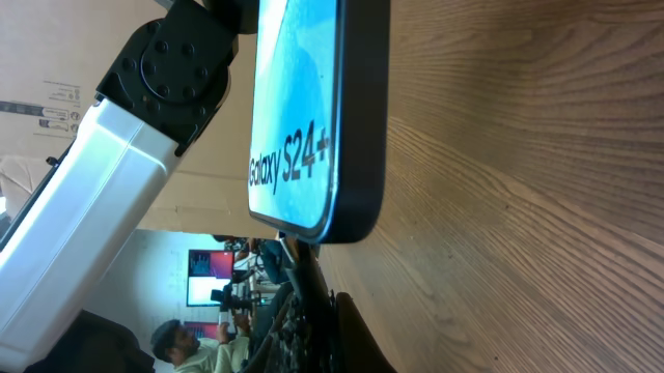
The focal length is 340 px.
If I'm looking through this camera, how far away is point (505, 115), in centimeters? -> 30.9cm
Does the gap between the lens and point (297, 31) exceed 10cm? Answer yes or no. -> No
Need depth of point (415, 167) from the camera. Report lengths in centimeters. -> 45.7cm
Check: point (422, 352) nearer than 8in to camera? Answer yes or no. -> No
